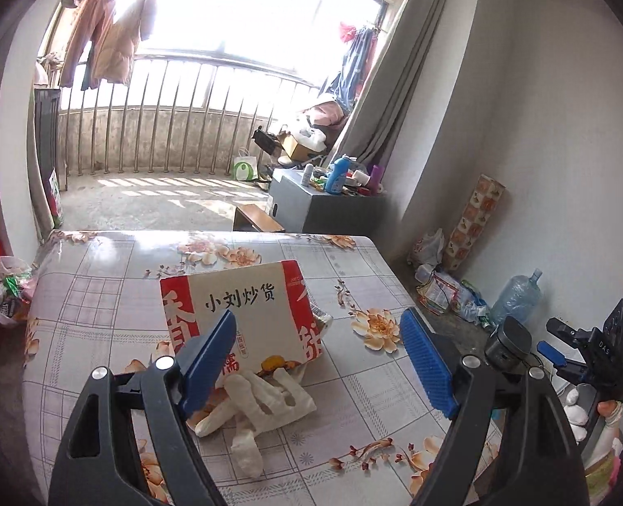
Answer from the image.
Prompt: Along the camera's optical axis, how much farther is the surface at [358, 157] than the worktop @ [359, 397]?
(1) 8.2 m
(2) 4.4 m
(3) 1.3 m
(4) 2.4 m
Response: (3) 1.3 m

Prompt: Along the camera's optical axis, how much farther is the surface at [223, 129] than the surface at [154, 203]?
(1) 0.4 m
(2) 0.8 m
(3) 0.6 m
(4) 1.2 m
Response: (3) 0.6 m

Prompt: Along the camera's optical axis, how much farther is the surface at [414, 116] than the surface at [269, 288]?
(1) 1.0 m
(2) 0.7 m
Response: (1) 1.0 m

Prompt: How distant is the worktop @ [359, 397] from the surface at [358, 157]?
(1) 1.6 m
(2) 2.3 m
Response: (1) 1.6 m

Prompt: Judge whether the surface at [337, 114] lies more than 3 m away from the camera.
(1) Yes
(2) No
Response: (2) No

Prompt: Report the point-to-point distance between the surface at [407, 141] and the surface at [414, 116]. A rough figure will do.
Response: 0.2 m

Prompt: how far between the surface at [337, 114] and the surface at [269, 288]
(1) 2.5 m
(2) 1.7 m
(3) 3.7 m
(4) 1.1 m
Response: (2) 1.7 m

